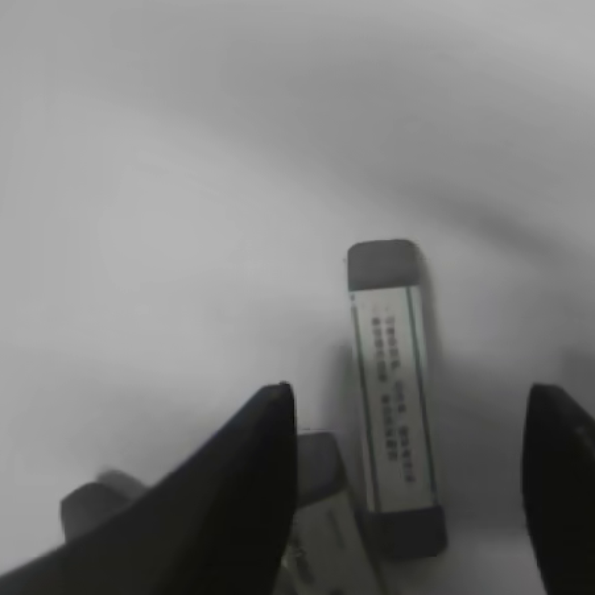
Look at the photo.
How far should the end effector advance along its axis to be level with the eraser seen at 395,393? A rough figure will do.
2 centimeters
